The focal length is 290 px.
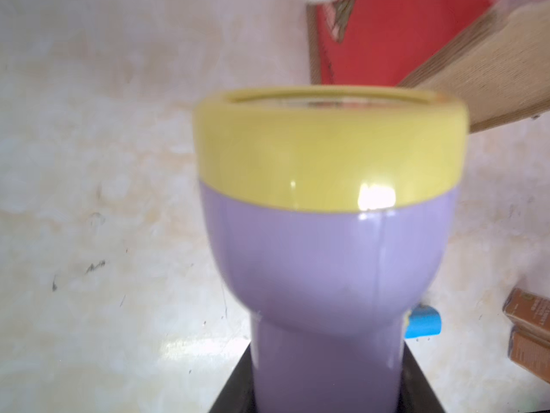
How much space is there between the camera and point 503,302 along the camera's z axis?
0.380 m

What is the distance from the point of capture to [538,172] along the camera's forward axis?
385 millimetres

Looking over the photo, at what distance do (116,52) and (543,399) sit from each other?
706mm

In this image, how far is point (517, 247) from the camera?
0.382 metres

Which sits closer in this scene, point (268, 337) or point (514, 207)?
point (268, 337)

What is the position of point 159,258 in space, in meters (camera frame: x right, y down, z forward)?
(-0.113, 0.048, 0.319)

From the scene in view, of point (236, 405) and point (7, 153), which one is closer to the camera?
point (236, 405)

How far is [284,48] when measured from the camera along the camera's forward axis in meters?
0.329

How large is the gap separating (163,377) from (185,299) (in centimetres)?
7.5

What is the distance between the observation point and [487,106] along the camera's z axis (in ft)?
0.848

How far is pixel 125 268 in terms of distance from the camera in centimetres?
31.5

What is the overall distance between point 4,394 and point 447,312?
18.70 inches

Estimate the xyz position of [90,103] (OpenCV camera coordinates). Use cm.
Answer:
(-17.3, -9.3, 30.6)

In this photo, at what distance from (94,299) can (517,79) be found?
424mm

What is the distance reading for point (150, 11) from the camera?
31.0 cm

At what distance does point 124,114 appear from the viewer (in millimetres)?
310

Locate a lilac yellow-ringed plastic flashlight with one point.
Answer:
[328,260]
